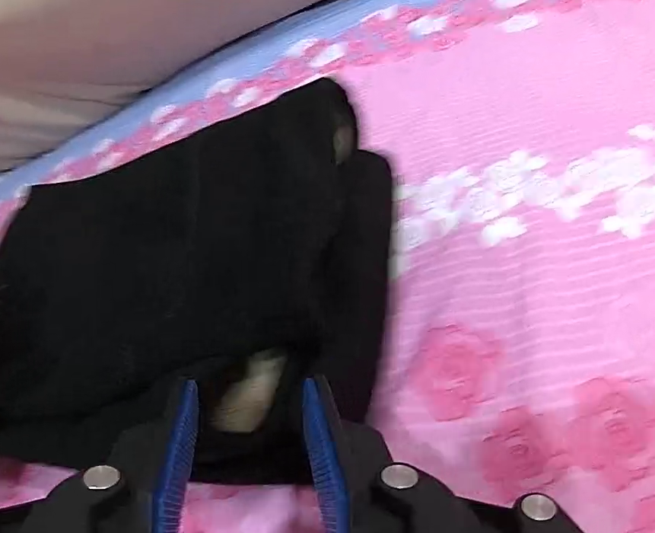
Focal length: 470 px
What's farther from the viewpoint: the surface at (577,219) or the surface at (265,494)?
The surface at (577,219)

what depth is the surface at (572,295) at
17.6 cm

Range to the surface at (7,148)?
64.0 cm

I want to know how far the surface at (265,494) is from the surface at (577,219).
18.3 cm

